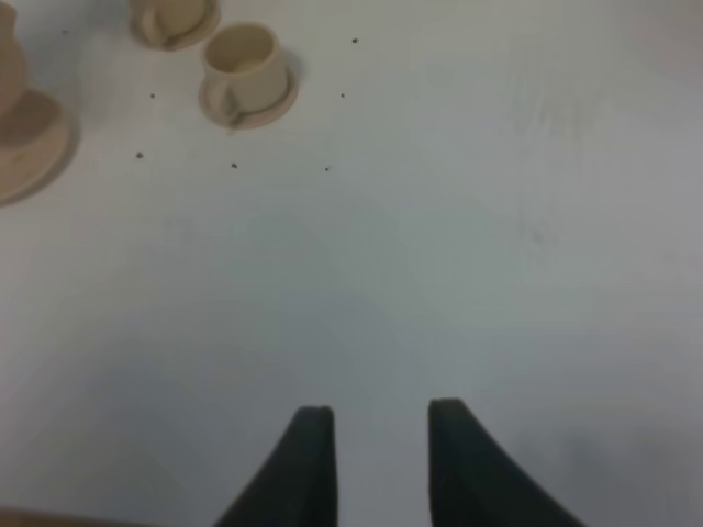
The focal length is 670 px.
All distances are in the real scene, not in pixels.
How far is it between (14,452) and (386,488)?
197 millimetres

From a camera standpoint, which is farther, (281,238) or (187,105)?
(187,105)

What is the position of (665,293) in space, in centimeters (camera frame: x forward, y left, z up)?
(37.9, -17.4, -1.6)

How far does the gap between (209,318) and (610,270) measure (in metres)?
0.234

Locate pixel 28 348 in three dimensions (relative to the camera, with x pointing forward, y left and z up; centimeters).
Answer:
(39.0, 18.8, -4.9)

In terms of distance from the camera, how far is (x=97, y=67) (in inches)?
20.20

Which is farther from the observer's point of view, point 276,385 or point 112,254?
point 112,254

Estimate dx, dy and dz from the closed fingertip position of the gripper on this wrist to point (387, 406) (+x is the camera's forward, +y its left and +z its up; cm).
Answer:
(23.4, -1.5, -4.5)

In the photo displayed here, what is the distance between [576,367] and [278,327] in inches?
6.49

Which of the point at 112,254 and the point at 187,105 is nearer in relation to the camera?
the point at 112,254

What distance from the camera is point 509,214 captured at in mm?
414

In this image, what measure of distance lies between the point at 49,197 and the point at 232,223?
12.8 centimetres

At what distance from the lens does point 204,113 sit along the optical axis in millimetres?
479

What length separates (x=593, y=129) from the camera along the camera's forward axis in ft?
1.465

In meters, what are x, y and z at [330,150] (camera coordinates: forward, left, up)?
(0.453, 0.016, 0.077)

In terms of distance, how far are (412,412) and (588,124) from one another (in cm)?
23.4

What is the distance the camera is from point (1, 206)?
1.470ft

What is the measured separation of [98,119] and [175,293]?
0.165m

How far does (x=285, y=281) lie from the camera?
1.314 feet

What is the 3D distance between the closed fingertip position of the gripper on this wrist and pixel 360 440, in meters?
0.233

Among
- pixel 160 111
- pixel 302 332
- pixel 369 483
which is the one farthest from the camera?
pixel 160 111

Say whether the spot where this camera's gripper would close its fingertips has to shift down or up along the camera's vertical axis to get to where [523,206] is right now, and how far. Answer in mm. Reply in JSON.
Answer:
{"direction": "up", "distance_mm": 66}

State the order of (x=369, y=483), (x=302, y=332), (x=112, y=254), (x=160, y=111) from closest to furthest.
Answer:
(x=369, y=483), (x=302, y=332), (x=112, y=254), (x=160, y=111)

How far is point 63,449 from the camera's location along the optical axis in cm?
35.6

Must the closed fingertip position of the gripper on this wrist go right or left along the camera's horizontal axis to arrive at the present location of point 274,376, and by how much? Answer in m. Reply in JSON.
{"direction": "left", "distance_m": 0.046}

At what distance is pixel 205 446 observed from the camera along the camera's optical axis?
35.0 centimetres

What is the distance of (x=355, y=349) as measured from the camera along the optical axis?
0.373 meters
